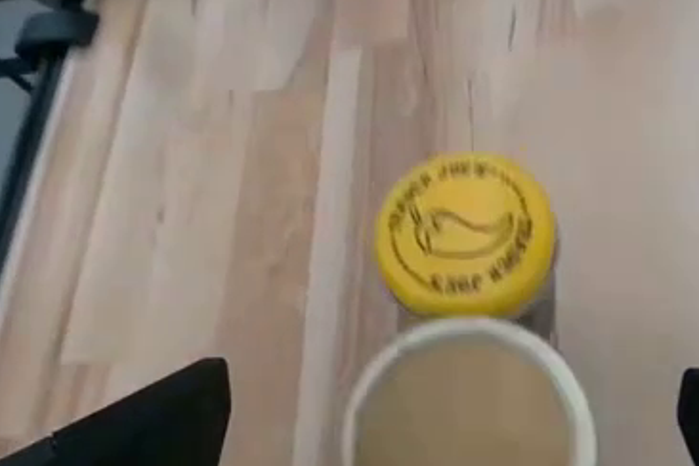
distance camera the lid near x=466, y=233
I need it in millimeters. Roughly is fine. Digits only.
160
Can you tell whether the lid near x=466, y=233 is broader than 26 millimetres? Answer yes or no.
yes
